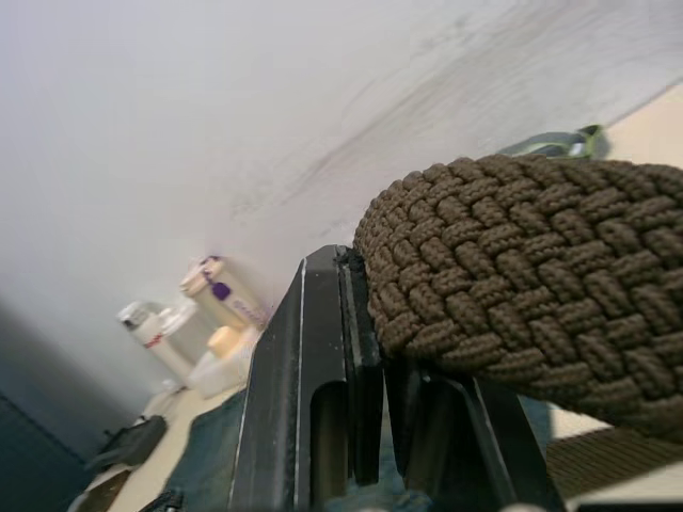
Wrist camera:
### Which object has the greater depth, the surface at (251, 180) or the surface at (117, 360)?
Probably the surface at (117, 360).

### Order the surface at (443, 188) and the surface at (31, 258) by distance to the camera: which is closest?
the surface at (443, 188)

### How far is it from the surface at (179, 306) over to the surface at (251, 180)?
It's about 296 mm.

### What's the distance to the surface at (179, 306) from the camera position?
Estimated at 800 mm.

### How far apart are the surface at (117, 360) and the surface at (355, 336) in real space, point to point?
Close to 965 mm.

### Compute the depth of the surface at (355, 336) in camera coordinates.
Around 63 mm.

